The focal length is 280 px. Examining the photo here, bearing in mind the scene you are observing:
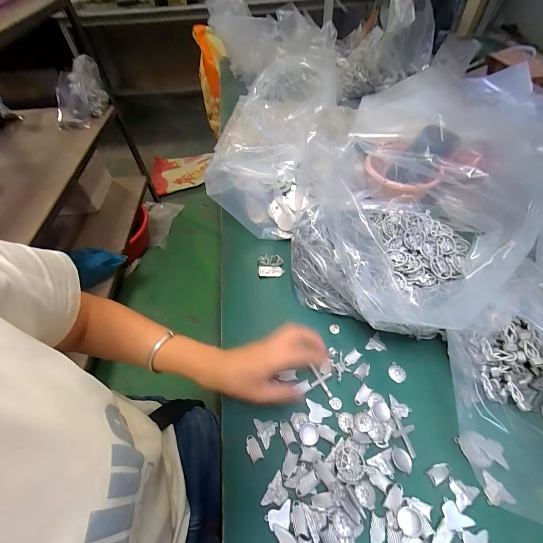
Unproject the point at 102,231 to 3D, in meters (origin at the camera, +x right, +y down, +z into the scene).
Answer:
(-0.828, -0.195, 1.376)

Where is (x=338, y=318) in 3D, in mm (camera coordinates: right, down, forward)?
(108, 76, 456)

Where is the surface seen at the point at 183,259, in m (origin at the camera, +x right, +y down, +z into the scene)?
(-0.438, -0.058, 1.410)

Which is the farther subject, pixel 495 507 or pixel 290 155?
pixel 290 155

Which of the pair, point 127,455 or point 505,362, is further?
point 505,362

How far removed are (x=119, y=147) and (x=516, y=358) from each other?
2210mm

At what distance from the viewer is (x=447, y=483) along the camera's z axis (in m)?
0.32

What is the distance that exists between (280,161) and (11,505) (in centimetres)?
58.7

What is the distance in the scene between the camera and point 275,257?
1.735 feet

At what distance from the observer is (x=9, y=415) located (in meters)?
0.17

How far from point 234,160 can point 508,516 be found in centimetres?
65.7

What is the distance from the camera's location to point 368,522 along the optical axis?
0.990 feet

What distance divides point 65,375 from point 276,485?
0.841 ft

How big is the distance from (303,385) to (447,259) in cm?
27.4

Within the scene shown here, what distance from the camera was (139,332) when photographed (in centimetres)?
37.3

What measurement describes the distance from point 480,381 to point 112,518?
1.398 ft

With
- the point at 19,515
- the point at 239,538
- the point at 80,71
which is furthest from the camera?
the point at 80,71

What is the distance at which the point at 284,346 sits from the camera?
33.8cm

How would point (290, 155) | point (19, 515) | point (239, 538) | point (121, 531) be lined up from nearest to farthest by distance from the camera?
point (19, 515) < point (121, 531) < point (239, 538) < point (290, 155)

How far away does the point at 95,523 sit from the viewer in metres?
0.18

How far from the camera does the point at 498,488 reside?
31.9 centimetres

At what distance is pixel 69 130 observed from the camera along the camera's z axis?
3.767 ft

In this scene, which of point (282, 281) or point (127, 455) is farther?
point (282, 281)
